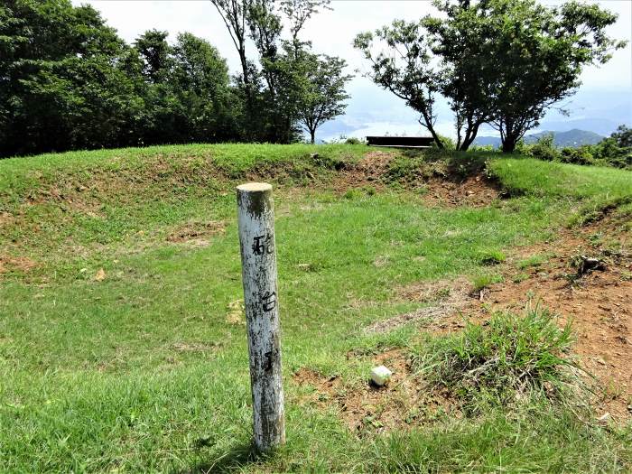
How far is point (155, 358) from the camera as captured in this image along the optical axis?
5.20 metres

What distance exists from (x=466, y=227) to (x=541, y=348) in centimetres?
663

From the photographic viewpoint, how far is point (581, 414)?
2.58 metres

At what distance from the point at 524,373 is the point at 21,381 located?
4470 millimetres

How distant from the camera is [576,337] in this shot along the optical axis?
3316 mm

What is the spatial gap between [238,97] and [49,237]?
16.1 m

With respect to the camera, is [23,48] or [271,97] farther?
[271,97]

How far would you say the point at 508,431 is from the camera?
2.42 m

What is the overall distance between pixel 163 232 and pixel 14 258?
3.13m

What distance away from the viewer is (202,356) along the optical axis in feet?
17.1

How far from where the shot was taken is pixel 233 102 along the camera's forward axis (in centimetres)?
2289

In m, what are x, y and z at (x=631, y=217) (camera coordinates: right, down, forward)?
(5.25, -0.33, 6.62)

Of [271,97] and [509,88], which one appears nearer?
[509,88]

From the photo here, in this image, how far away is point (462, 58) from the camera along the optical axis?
542 inches

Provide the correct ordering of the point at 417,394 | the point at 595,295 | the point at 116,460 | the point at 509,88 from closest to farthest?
the point at 116,460 → the point at 417,394 → the point at 595,295 → the point at 509,88

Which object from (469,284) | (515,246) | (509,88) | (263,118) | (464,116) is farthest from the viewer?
(263,118)

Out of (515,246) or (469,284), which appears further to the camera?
(515,246)

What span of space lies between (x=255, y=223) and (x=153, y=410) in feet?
5.84

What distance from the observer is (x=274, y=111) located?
22.1m

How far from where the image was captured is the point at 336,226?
991 centimetres

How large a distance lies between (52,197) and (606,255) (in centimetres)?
1230

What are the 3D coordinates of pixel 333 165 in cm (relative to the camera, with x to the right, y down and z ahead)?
(60, -243, 1357)

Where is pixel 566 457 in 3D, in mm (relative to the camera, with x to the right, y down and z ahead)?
(1381, 1215, 2197)
